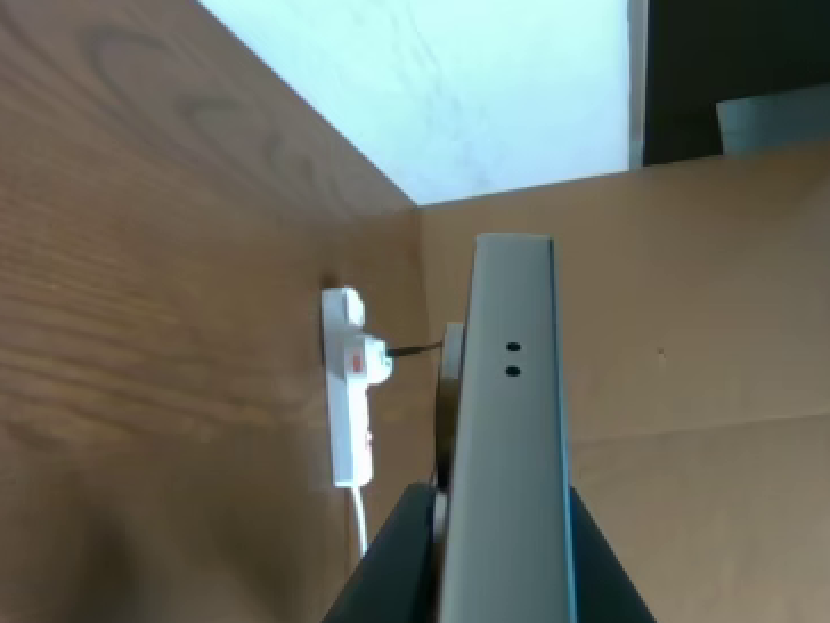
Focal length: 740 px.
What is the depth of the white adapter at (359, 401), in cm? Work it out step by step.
Real span: about 20.7 cm
Edges: (353, 289), (365, 483)
Span in the image = sqrt((365 - 353)^2 + (483 - 289)^2) = 194 px
Distance from the camera = focal length * real span / span in the image = 740 * 20.7 / 194 = 79.0 cm
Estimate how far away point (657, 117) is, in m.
1.155
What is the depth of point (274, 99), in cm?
75.7
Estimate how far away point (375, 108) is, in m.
0.886
